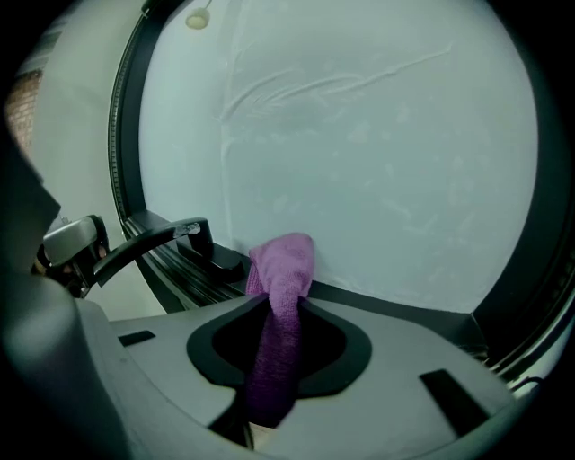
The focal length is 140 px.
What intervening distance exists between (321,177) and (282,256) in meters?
0.078

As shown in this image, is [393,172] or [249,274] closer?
[393,172]

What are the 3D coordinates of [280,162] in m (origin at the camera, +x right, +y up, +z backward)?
(-0.007, 0.064, -0.121)

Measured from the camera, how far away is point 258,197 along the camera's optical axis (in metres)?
0.144

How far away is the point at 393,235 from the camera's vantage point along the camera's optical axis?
4.16 inches

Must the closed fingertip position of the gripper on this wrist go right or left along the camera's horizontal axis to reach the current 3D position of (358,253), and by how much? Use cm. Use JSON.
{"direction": "right", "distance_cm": 7.6}

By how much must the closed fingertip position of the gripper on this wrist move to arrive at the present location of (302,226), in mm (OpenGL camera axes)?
(21, 56, -30)

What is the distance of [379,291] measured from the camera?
128 mm

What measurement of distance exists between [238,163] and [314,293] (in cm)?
16.7

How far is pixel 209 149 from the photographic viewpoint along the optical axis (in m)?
0.145

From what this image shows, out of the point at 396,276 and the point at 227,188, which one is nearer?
the point at 396,276

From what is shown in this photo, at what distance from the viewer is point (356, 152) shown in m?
0.094

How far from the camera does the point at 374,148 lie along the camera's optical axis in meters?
0.088

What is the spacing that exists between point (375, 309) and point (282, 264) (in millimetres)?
112

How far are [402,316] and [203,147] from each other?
31.6 cm

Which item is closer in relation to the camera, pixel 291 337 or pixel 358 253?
pixel 291 337

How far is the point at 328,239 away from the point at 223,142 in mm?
161

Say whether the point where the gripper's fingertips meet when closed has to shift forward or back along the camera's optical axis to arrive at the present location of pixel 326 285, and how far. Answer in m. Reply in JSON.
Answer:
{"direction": "forward", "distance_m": 0.043}

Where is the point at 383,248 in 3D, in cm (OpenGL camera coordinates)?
(9.0, -1.8, -11.3)

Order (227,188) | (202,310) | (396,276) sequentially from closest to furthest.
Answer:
1. (202,310)
2. (396,276)
3. (227,188)

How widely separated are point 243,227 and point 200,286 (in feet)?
0.290

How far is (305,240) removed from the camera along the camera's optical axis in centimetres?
13.4

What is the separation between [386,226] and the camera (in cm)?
10.6

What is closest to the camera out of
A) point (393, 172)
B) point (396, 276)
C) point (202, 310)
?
point (202, 310)

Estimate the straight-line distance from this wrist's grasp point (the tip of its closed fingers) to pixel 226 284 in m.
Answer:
0.068

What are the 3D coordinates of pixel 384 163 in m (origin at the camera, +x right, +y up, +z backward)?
(0.077, 0.052, -0.089)

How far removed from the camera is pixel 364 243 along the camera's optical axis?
11.9 cm
